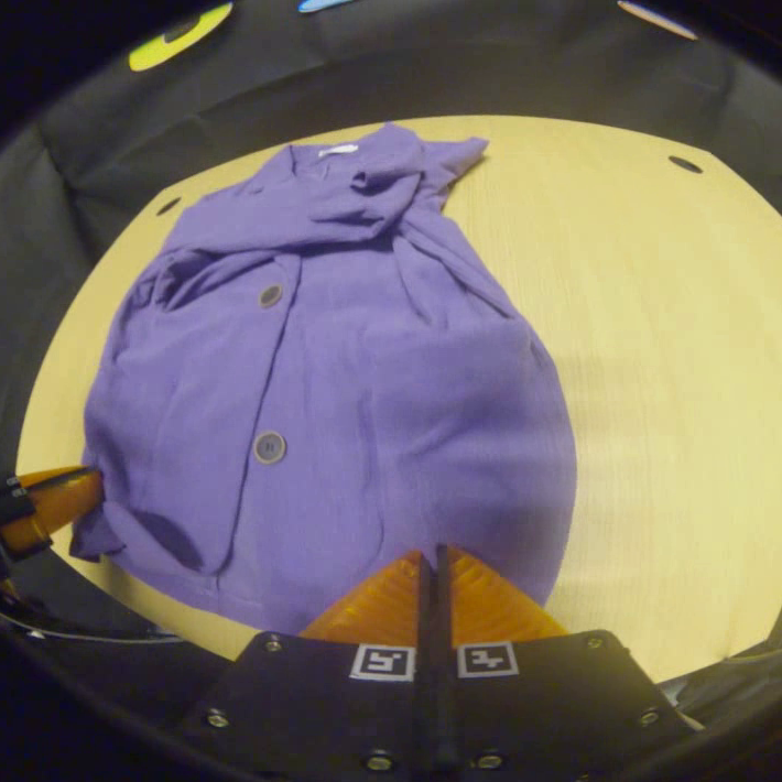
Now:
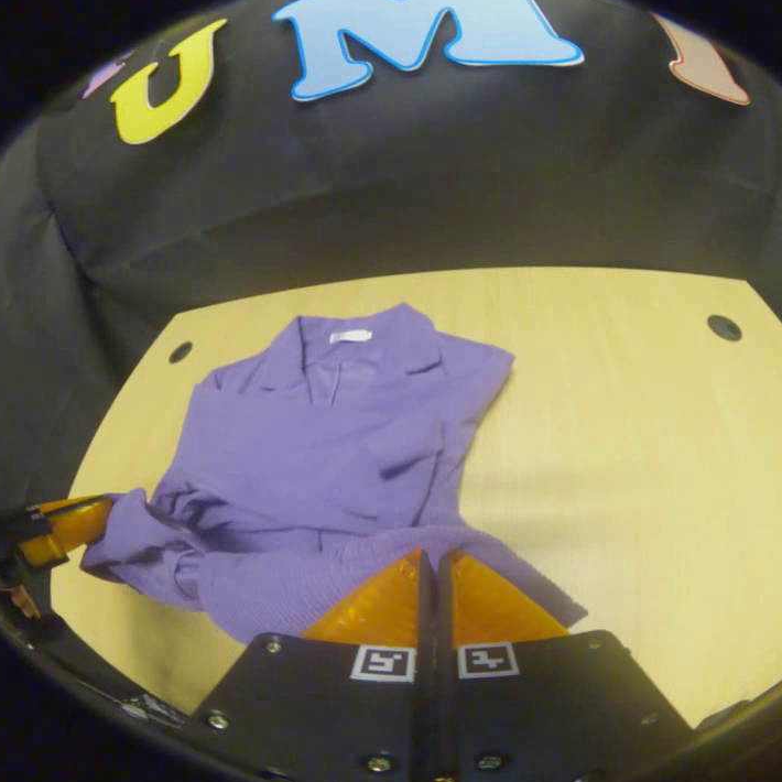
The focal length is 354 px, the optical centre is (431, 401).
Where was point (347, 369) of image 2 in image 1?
[334, 168]
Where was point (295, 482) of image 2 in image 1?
[285, 220]
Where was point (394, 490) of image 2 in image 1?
[382, 201]
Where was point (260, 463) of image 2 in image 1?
[250, 224]
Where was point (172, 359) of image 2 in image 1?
[160, 213]
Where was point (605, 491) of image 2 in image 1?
[585, 226]
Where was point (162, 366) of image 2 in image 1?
[150, 222]
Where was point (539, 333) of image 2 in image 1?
[512, 146]
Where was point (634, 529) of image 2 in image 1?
[621, 252]
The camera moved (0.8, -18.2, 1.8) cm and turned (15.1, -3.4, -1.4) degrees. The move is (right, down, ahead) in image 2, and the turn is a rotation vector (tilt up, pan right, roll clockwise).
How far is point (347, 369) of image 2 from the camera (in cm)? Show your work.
In image 1: (334, 168)
Lens distortion: too large to triangulate
Depth by eye: about 40.2 cm
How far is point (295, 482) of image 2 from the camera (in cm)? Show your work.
In image 1: (285, 220)
Lens distortion: too large to triangulate
Depth by eye: about 27.1 cm
